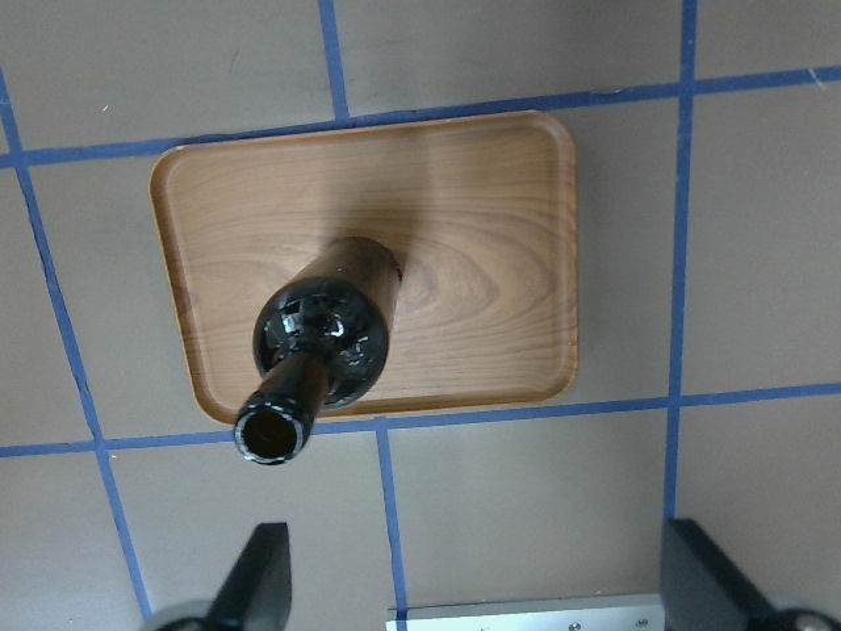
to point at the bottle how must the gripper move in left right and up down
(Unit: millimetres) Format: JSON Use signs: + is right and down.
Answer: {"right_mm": -64, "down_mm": -36}
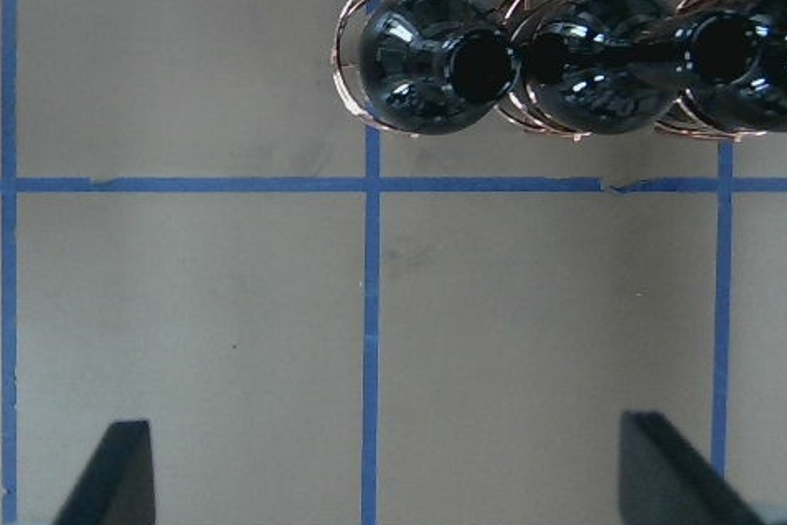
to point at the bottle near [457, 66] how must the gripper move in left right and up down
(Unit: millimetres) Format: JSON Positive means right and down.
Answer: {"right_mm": 34, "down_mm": -74}
